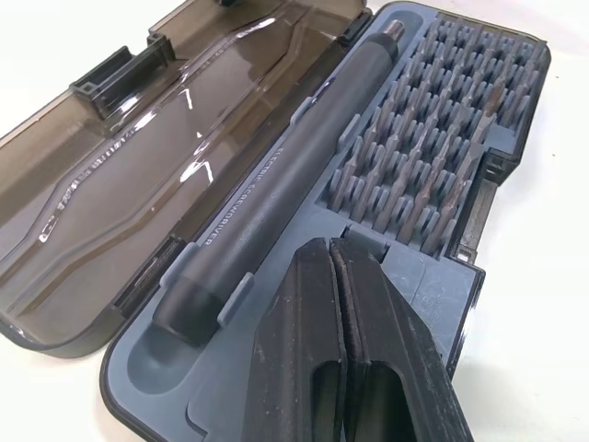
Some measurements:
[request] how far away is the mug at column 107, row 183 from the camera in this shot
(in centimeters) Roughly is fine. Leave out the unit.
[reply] not in view
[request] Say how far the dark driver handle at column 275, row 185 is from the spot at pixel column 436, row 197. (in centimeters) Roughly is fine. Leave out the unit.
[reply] 6
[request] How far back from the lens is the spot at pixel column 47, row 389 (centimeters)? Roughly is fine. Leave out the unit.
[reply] 10
